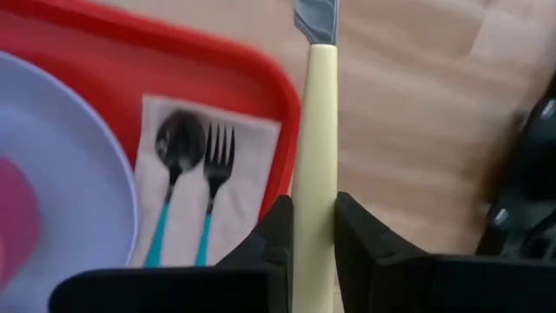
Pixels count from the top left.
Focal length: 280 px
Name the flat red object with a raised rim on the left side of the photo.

A red tray

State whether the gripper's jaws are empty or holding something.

The gripper's jaws are holding something.

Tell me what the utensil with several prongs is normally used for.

It is normally used for picking up and eating food.

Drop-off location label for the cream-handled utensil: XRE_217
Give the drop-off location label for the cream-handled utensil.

The drop-off location label for the cream-handled utensil is XRE_217.

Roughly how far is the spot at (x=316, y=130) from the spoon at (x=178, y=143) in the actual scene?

Just about 18.5 centimeters.

